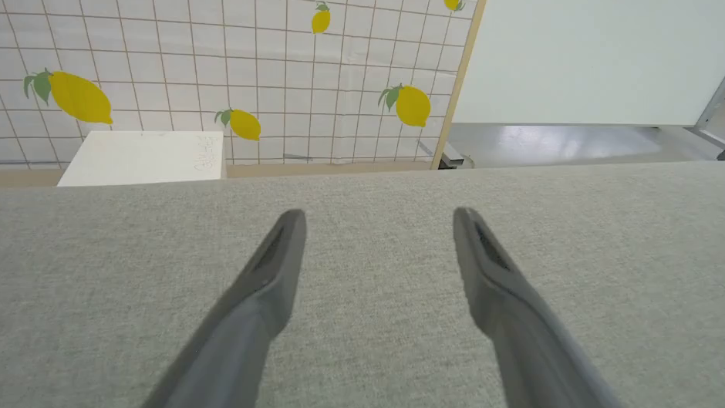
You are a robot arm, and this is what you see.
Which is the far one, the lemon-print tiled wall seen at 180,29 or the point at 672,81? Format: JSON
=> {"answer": "point at 672,81"}
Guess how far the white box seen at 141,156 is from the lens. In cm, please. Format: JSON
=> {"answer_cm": 62.2}
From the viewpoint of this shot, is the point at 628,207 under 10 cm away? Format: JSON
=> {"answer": false}
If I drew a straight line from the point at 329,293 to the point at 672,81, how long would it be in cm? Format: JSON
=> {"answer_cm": 152.5}
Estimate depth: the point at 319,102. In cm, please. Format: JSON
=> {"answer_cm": 73.4}
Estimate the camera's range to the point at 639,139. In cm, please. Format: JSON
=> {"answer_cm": 132.5}
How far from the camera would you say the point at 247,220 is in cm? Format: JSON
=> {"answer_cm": 21.2}
